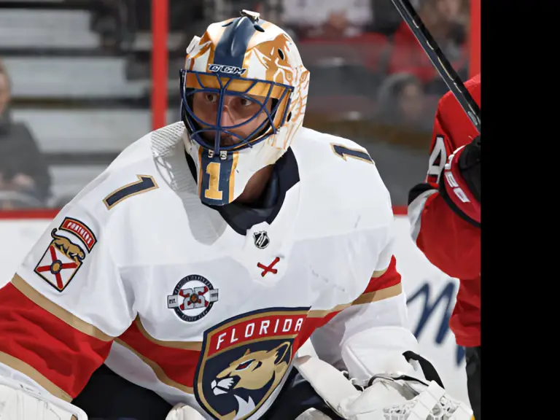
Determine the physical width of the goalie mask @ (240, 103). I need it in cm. 24
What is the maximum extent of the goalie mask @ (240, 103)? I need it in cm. 38
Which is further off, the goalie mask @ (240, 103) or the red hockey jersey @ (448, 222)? red hockey jersey
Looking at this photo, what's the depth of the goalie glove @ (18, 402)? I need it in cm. 234
